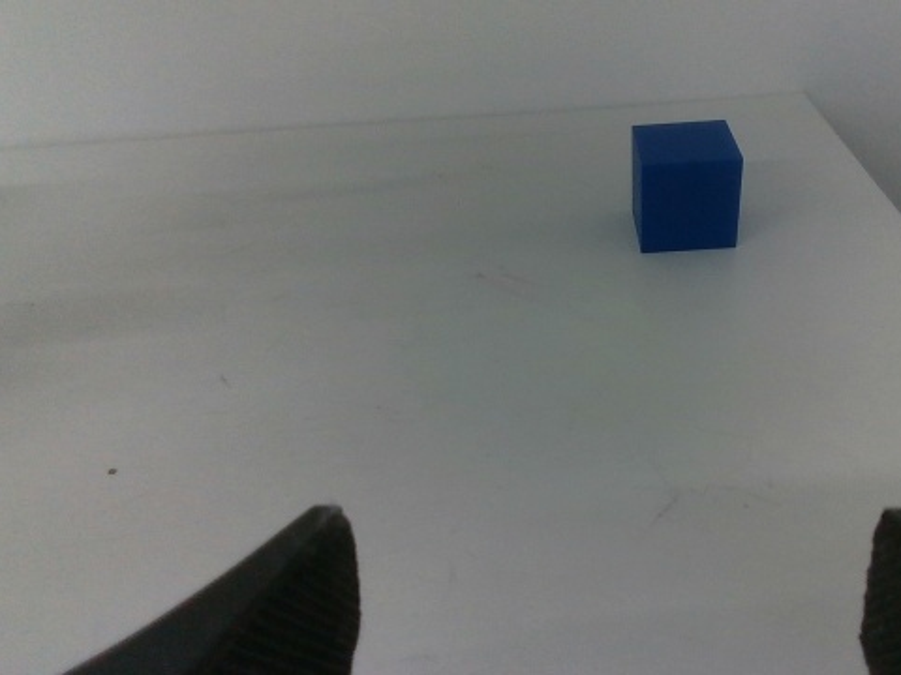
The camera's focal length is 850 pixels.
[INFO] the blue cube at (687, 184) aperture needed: 55 mm
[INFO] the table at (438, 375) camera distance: 374 mm
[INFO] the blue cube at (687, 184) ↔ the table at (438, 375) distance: 160 mm
